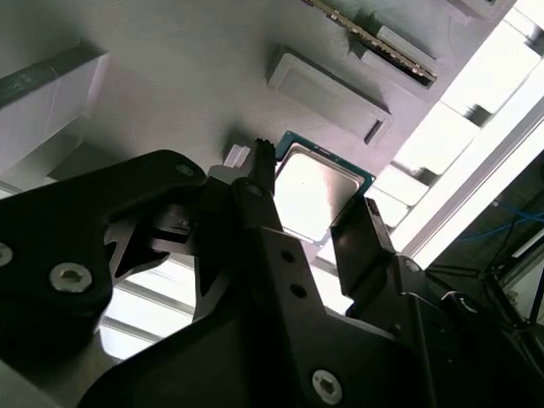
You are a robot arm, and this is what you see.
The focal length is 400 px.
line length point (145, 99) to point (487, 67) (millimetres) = 162
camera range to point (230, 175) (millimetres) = 128
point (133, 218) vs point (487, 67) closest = point (133, 218)
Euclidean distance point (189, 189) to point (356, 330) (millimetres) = 54
